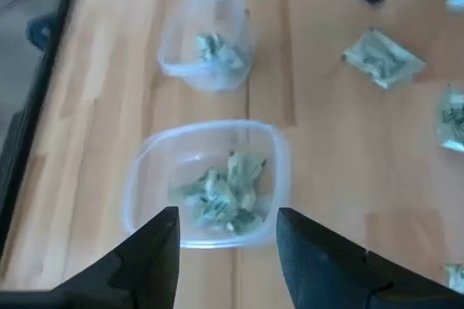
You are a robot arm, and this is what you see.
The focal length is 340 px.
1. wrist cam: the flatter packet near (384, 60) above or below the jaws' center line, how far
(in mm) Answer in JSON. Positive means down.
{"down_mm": -42}
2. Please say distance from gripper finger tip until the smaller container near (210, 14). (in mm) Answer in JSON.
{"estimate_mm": 346}
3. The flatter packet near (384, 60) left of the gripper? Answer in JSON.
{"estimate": false}
